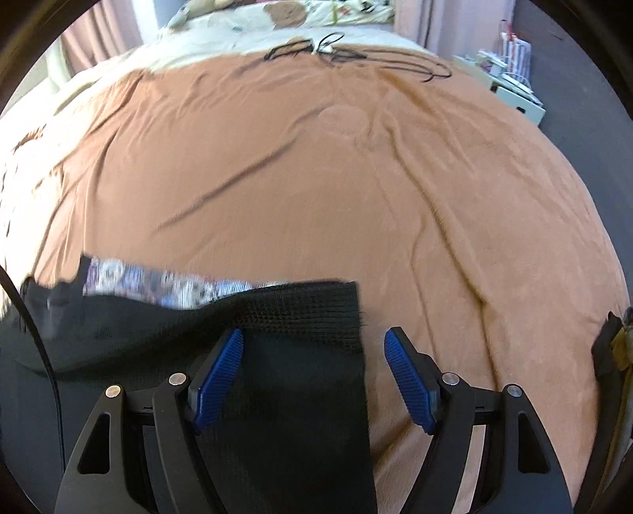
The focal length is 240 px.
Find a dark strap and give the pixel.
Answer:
(609,355)

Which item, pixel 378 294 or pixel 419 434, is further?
pixel 378 294

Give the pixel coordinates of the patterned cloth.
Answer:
(170, 282)

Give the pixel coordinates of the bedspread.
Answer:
(317, 166)

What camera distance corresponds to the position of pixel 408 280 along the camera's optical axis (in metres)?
0.164

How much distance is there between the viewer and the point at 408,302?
0.156 meters

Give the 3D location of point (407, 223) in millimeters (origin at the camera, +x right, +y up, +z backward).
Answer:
(76, 37, -190)

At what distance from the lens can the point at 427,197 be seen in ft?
0.659

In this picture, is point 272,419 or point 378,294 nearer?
point 272,419

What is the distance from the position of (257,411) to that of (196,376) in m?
0.053

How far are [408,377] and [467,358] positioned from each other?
8.0 centimetres

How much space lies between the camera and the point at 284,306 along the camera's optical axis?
0.414 ft

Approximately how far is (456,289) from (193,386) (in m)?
0.167

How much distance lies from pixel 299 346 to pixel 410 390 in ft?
0.218

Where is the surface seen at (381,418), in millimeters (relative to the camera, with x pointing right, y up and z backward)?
(39, -84, -121)

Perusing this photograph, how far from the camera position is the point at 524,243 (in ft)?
0.553

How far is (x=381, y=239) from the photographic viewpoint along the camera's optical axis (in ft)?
0.604

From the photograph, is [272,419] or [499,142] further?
[499,142]

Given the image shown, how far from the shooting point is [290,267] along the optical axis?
7.02 inches

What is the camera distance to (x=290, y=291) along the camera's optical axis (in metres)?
0.126
